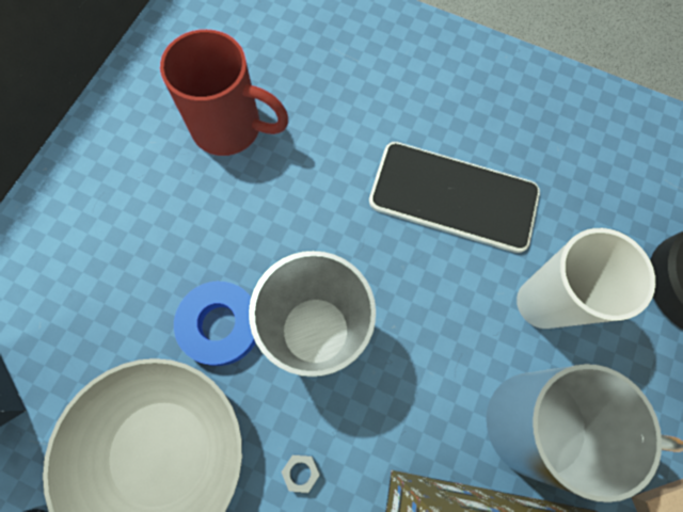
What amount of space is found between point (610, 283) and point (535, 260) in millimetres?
80

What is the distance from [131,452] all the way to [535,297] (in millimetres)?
346

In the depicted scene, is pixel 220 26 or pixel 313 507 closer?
pixel 313 507

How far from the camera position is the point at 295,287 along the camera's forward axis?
38.2 cm

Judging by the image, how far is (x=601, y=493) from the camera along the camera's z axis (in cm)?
30.8

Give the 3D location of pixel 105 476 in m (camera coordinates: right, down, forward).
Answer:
(-0.184, 0.172, 0.371)

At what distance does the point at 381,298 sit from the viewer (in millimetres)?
427

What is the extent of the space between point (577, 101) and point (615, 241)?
21.7 centimetres

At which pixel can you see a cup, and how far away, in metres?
(312,314), 0.417 metres

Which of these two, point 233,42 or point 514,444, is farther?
point 233,42

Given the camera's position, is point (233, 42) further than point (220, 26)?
No

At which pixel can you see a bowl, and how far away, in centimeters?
[144, 444], 38.1 centimeters

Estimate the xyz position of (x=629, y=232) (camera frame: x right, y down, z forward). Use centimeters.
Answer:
(27.4, -2.3, 45.4)

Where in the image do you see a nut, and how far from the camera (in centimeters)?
[300,485], 36.7 centimeters

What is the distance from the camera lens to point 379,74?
0.497 meters

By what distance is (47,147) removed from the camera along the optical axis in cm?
46.0

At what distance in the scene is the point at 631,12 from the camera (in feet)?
4.417

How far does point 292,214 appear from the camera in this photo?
0.448 meters

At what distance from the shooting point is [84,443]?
0.369 metres

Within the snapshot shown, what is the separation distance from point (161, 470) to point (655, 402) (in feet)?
1.359
